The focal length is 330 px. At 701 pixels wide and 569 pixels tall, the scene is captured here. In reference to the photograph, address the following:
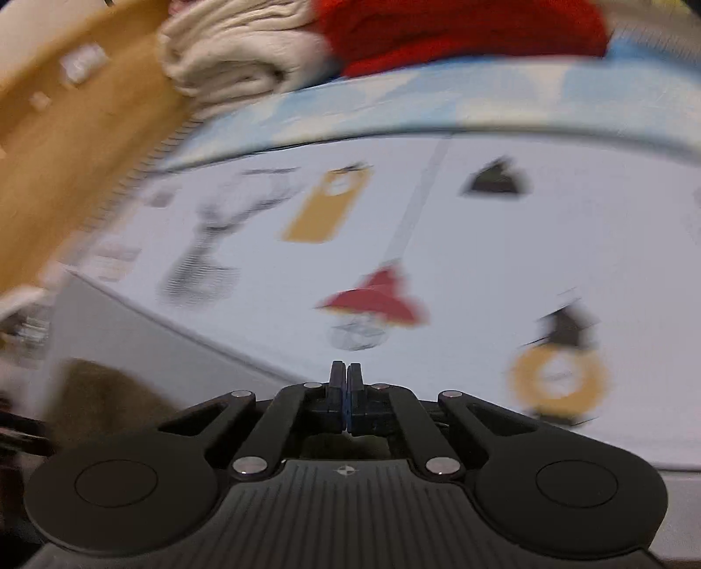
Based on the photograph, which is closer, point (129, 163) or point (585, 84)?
point (585, 84)

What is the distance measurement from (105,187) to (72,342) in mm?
550

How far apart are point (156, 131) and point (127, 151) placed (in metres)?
0.119

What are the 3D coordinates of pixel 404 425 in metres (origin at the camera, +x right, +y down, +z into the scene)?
(0.014, 0.032, 0.075)

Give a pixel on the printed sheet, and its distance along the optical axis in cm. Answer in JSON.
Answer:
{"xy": [482, 262], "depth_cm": 25.7}

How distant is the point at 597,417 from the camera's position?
0.151 metres

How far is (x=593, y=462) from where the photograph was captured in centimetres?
4.8

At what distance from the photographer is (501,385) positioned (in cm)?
19.2

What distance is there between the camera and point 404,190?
0.349m

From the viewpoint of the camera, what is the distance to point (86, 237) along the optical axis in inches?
29.24

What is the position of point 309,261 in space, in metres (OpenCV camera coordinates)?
(-0.037, -0.035, 0.331)

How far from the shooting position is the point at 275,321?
0.979 feet

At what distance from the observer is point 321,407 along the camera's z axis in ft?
0.310

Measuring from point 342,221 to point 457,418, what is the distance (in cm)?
30.0

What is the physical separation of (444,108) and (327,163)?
204 mm

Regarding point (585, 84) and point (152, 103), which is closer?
point (585, 84)

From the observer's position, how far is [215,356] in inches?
11.76

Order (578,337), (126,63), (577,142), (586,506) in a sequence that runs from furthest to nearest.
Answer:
(126,63)
(577,142)
(578,337)
(586,506)
